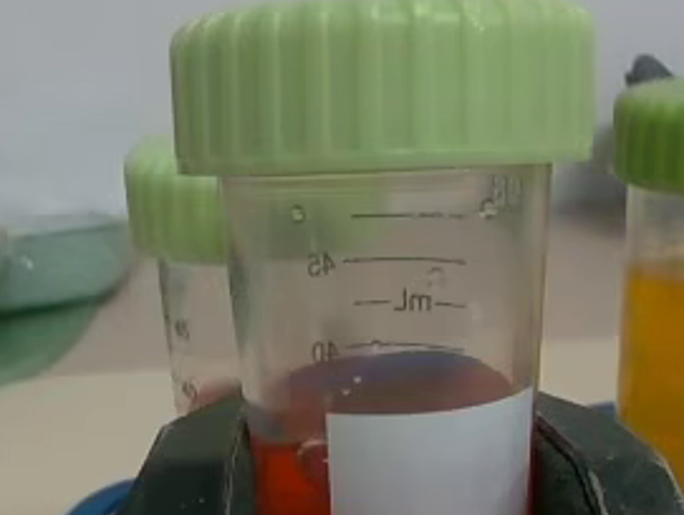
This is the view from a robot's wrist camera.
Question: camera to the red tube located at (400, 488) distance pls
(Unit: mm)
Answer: ~75 millimetres

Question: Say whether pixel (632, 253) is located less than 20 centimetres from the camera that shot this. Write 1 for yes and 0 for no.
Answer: 1

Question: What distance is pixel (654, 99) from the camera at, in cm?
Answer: ~14.2 centimetres

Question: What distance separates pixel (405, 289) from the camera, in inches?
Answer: ~3.0 inches

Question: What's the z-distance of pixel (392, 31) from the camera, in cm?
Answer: ~6.8 centimetres

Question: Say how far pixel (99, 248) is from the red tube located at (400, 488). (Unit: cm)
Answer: ~42.5 centimetres

